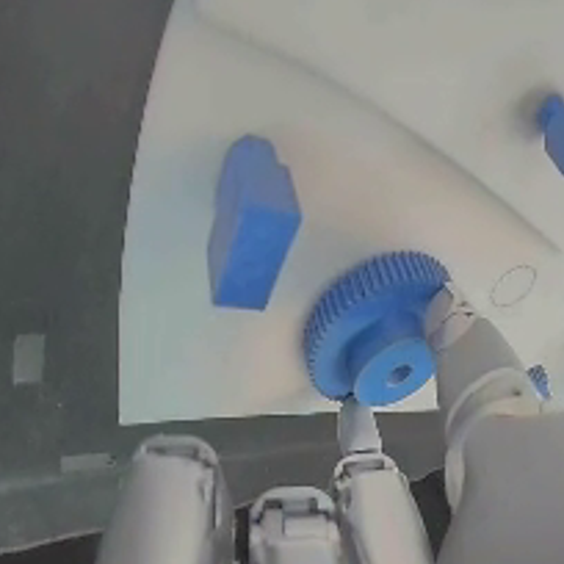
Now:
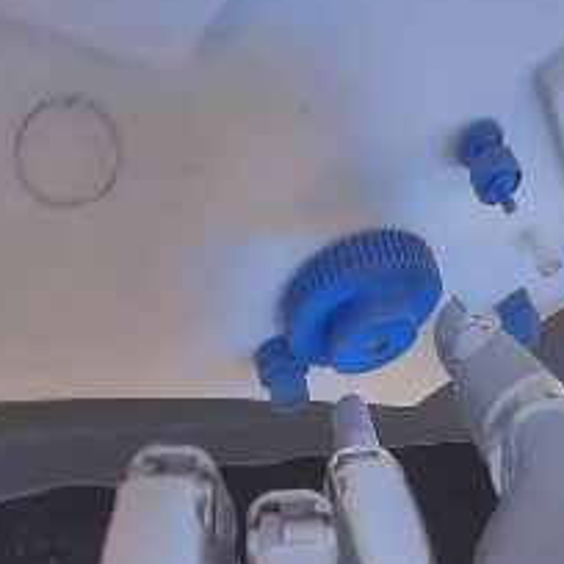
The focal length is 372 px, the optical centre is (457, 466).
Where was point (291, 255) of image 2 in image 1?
[561, 323]
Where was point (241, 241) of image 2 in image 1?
[547, 319]
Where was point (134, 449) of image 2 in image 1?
[408, 454]
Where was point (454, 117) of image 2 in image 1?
out of view
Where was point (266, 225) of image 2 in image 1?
[559, 311]
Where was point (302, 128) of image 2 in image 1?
out of view
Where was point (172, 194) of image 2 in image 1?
[535, 300]
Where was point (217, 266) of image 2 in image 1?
[531, 331]
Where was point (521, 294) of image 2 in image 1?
out of view
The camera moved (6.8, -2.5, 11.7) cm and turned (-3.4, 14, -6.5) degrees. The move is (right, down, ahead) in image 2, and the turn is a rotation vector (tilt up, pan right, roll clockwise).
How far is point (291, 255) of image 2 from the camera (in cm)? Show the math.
Same point in image 1: (561, 323)
Lens distortion: too large to triangulate
Estimated depth ~ 10.1 cm
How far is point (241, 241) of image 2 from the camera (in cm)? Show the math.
Same point in image 1: (547, 319)
Lens distortion: too large to triangulate
Estimated depth ~ 8.6 cm
